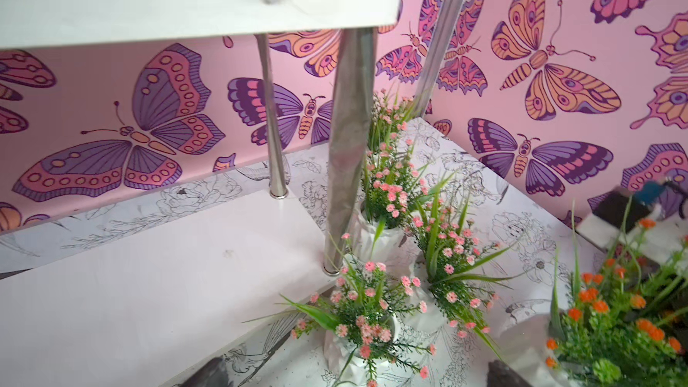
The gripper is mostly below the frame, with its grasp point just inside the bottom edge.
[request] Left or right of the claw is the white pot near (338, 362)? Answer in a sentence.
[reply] It's left for the white pot near (338, 362).
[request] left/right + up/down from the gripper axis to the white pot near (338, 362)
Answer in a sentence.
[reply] It's 2.3 cm left and 17.9 cm down.
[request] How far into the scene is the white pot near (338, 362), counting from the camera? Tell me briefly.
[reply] Roughly 30.0 cm.
